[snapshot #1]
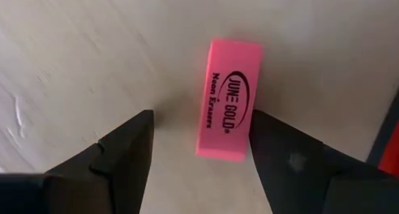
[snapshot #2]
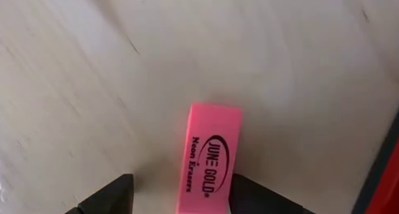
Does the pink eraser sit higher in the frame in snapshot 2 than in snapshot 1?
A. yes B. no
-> B
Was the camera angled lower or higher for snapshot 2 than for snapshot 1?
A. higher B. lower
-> A
